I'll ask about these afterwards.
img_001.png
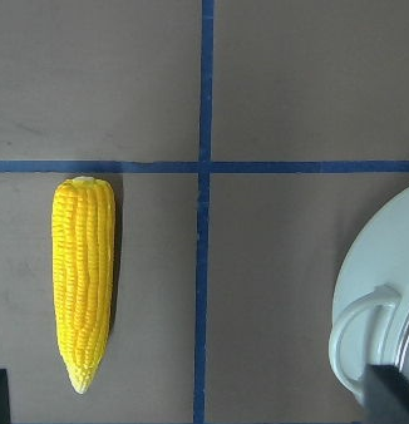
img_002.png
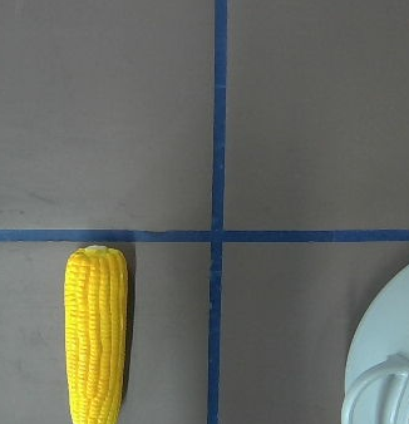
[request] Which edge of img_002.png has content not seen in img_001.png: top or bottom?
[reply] top
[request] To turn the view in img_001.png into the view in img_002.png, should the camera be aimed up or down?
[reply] up
